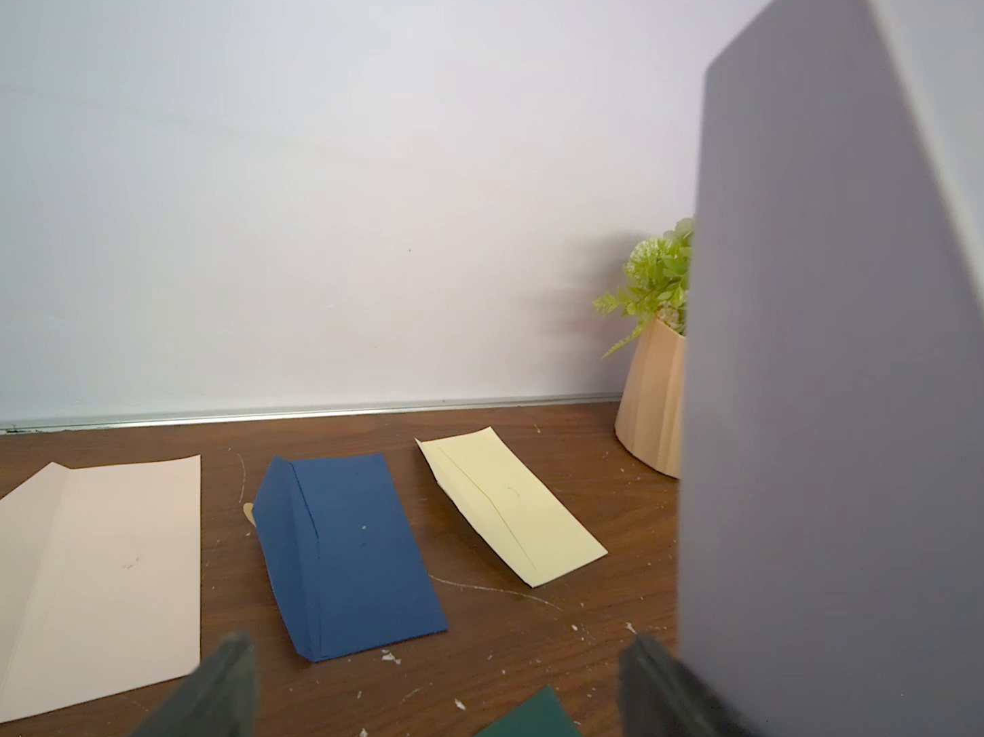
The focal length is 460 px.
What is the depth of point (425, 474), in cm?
52.9
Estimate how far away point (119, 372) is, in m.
0.492
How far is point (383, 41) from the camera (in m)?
0.439
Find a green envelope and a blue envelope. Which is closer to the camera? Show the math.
Green envelope: at (536, 730), depth ~ 32.8 cm
Blue envelope: at (346, 566), depth ~ 40.4 cm
Depths: 32.8 < 40.4
Closer to the camera: green envelope
